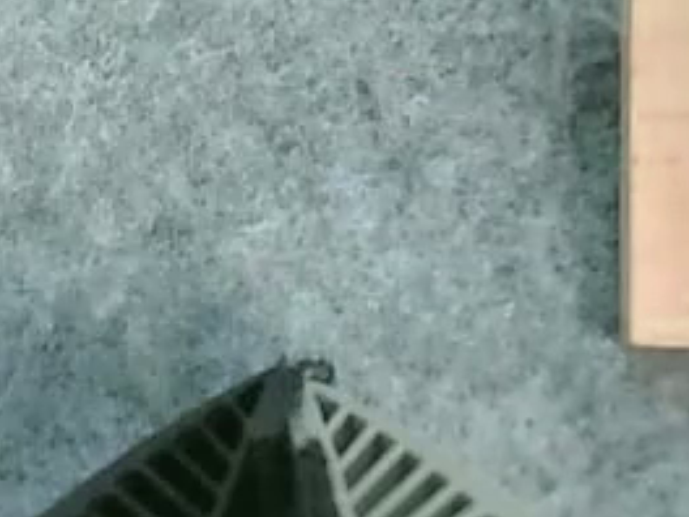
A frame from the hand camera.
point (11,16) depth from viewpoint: 14.6 cm
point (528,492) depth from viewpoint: 13.5 cm
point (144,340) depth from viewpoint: 14.1 cm
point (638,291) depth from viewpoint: 12.5 cm
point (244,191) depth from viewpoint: 14.1 cm
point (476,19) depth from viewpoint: 13.9 cm
